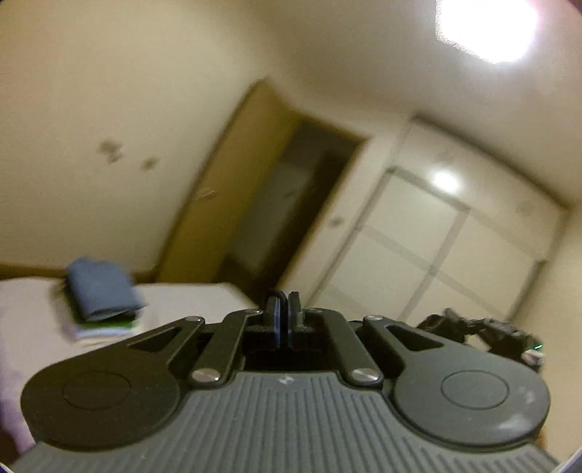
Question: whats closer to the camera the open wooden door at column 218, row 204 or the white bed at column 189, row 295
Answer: white bed

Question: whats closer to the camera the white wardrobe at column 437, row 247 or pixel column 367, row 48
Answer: pixel column 367, row 48

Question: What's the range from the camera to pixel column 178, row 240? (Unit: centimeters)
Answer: 244.6

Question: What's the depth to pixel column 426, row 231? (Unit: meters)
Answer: 2.206

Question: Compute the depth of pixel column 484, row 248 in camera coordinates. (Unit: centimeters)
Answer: 200.3

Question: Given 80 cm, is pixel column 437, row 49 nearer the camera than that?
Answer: No.

